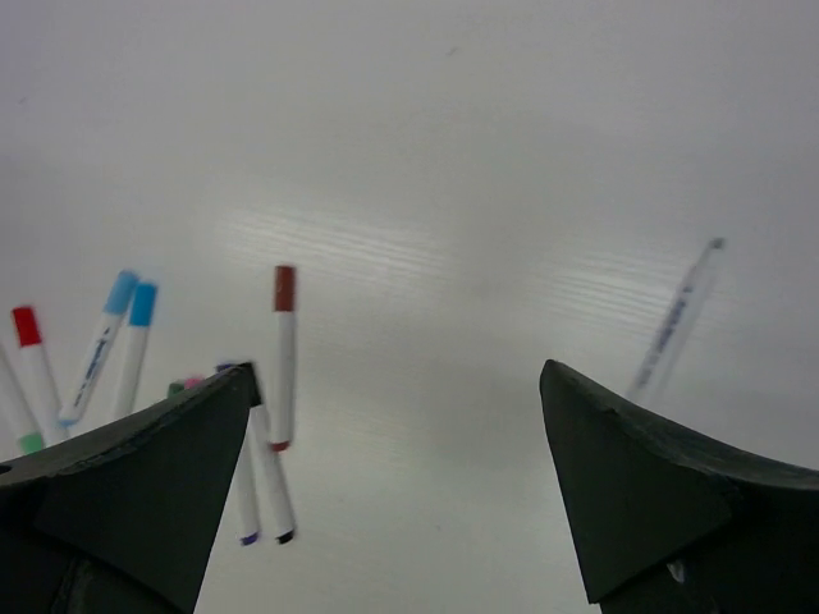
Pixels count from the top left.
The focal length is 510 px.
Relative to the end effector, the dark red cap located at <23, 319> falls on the left.
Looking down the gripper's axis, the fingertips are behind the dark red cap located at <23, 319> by 15cm.
